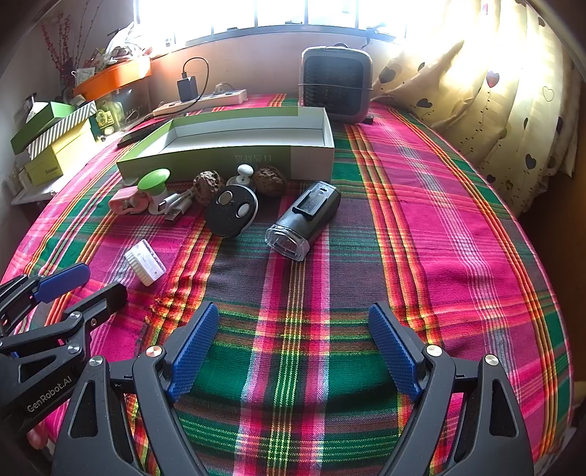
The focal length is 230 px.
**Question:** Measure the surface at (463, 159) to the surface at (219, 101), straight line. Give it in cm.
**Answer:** 52.4 centimeters

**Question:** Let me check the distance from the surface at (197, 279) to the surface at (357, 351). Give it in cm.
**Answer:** 10.4 centimeters

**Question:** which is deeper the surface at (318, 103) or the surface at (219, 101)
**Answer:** the surface at (219, 101)

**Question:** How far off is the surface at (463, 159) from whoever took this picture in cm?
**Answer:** 27.6 centimeters

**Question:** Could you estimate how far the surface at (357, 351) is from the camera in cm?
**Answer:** 10.4 centimeters

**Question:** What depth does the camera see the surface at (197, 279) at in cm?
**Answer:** 13.5 centimeters

